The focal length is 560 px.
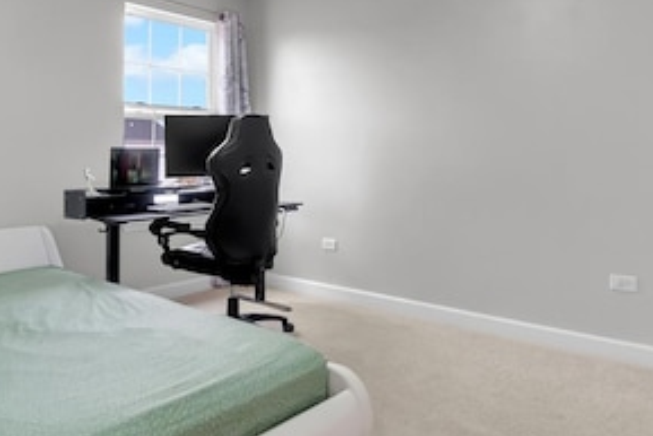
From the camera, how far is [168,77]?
4253mm

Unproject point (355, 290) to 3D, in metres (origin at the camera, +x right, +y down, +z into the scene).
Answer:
(0.19, 0.51, 4.34)

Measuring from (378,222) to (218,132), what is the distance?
1347mm

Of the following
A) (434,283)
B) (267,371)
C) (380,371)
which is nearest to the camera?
(267,371)

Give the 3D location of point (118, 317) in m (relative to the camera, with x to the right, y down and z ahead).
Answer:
(-0.87, 0.39, 2.28)

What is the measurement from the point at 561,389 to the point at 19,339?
8.01 ft

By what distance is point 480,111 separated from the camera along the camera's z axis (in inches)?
144

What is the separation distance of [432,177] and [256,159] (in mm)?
1445

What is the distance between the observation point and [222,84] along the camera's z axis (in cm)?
450

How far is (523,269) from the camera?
360 cm

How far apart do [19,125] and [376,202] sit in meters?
2.49

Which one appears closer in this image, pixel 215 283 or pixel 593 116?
pixel 593 116

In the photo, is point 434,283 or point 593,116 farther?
point 434,283

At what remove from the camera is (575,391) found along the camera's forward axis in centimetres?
288

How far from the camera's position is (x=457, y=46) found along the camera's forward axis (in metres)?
3.70

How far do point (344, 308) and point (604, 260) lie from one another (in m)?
1.73

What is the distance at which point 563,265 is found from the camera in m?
3.46

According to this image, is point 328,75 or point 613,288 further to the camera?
point 328,75

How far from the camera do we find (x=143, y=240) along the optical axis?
158 inches

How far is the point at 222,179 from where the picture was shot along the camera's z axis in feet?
9.44

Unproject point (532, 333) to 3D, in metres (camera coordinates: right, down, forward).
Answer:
(1.21, 0.66, 3.59)

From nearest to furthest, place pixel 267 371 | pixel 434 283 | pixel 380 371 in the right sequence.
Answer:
1. pixel 267 371
2. pixel 380 371
3. pixel 434 283

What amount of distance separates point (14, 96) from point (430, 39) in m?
2.75
